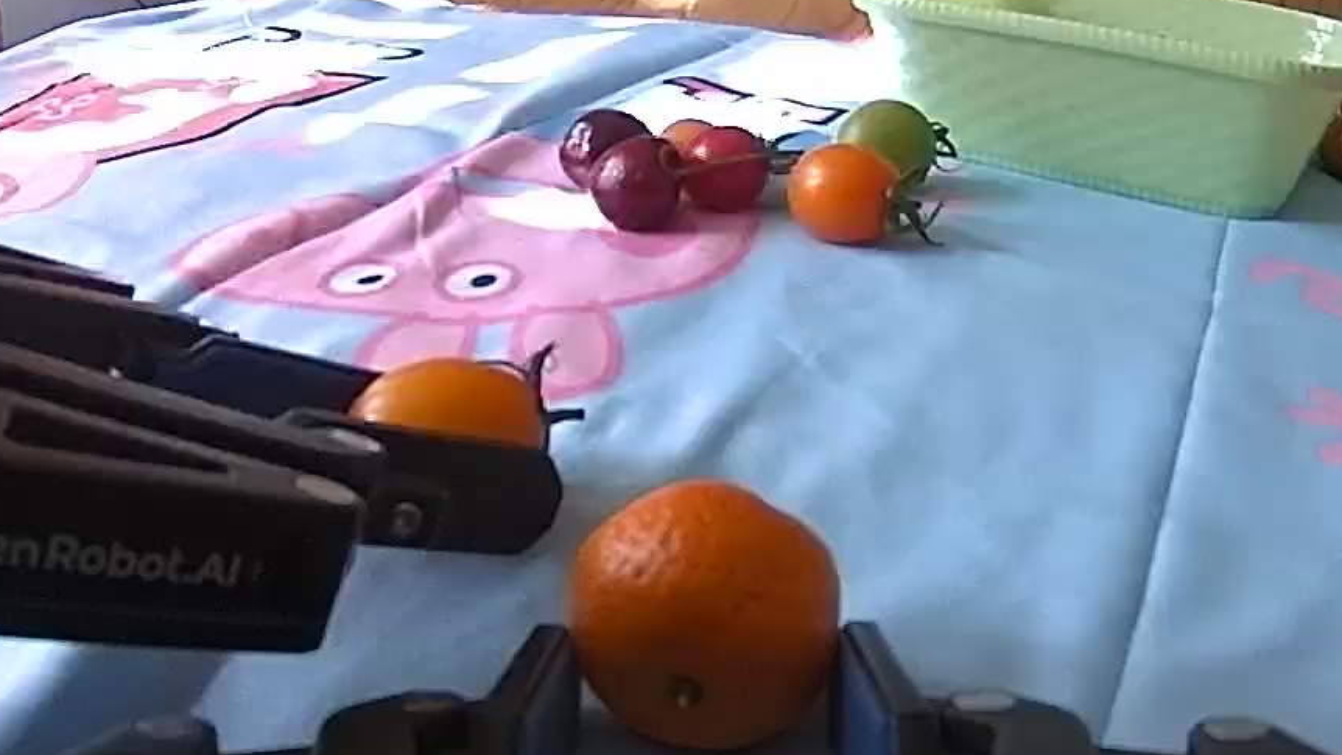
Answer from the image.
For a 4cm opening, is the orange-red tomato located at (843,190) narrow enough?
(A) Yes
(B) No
A
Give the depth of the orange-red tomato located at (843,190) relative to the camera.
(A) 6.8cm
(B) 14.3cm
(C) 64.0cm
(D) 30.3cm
D
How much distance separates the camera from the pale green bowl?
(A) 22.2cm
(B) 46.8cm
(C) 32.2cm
C
